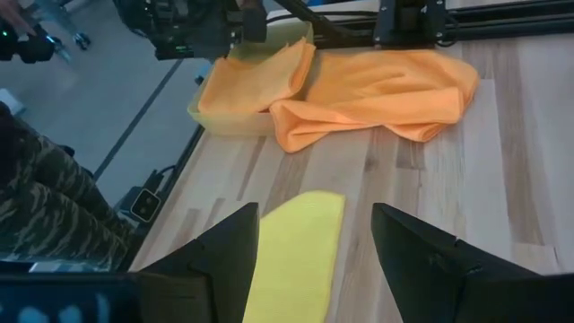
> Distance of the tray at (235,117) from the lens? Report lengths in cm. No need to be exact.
It's about 50cm away.
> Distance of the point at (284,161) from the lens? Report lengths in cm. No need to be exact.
It's about 48cm away.
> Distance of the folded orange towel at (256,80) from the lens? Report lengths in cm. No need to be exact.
It's about 53cm away.
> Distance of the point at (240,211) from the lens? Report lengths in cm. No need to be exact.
It's about 10cm away.
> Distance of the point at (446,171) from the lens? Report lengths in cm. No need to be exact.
It's about 39cm away.
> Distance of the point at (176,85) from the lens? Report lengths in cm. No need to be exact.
It's about 225cm away.
